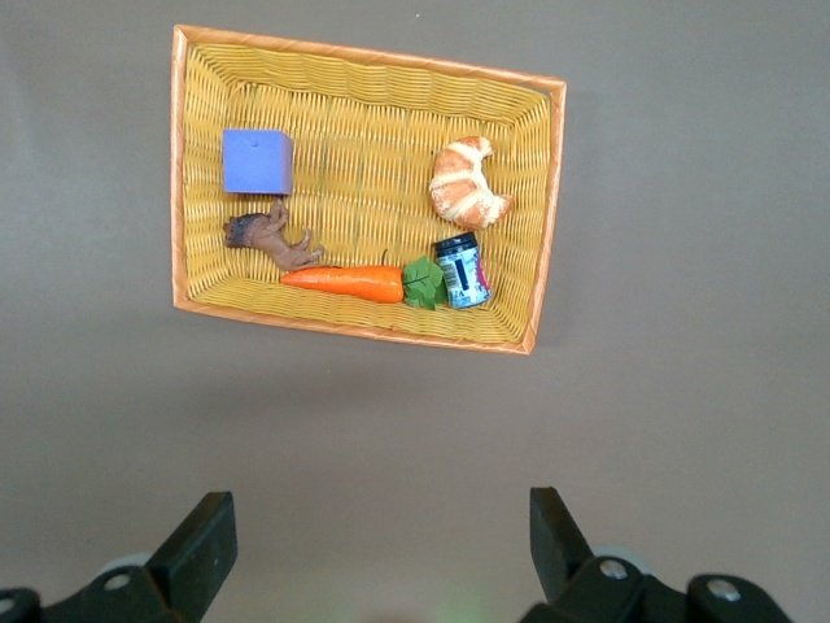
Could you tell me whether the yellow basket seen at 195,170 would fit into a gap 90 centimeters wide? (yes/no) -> Yes
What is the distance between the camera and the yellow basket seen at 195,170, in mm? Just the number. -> 526
